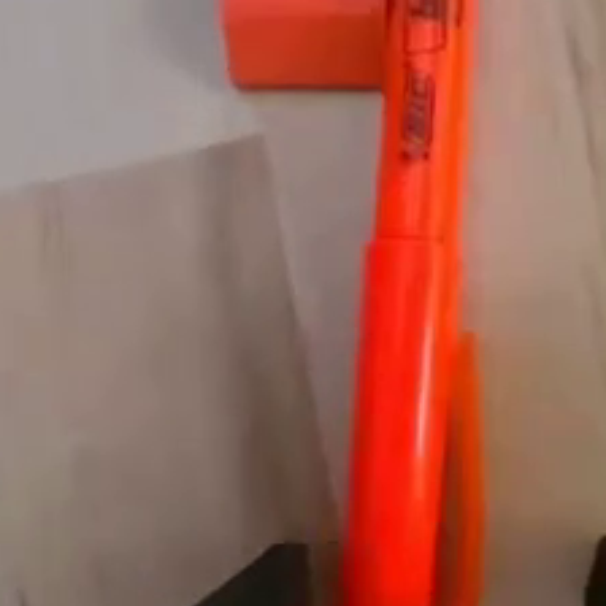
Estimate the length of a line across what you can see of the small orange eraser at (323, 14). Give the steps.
Real size: about 1.7 cm
Edge pixels: (223, 14), (385, 14)
Size in the image = 385 - 223 = 162 px
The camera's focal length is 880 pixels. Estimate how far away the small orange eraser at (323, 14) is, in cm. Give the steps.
Depth = focal length * real size / size in the image = 880 * 1.7 / 162 = 9.2 cm
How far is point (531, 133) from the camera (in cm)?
9.5
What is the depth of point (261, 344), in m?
0.098
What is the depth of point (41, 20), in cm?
9.8
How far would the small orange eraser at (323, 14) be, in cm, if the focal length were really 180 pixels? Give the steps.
Depth = focal length * real size / size in the image = 180 * 1.7 / 162 = 1.9 cm
